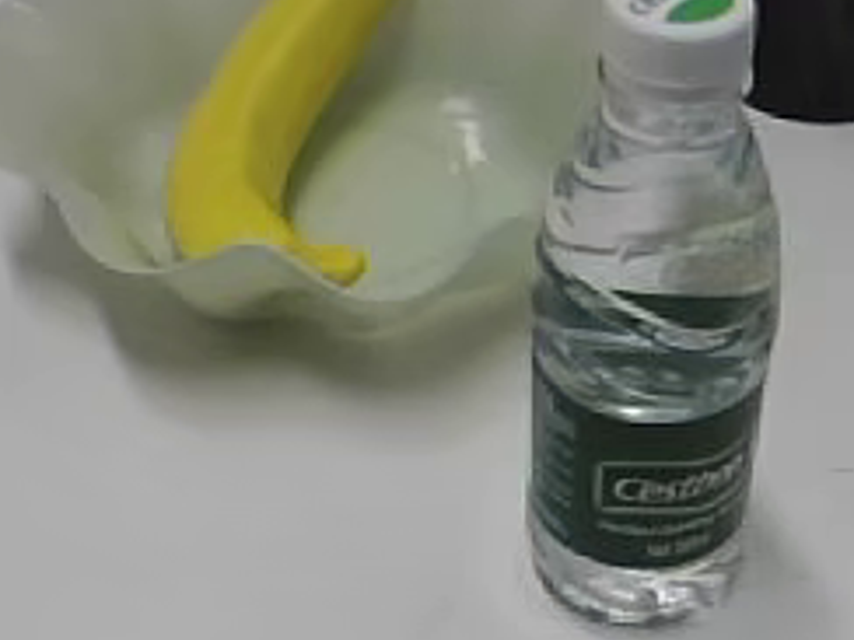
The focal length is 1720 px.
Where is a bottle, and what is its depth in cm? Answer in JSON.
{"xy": [663, 246], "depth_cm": 36.9}
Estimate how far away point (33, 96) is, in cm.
54.7
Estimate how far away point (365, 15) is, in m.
0.588
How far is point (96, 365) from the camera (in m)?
0.518
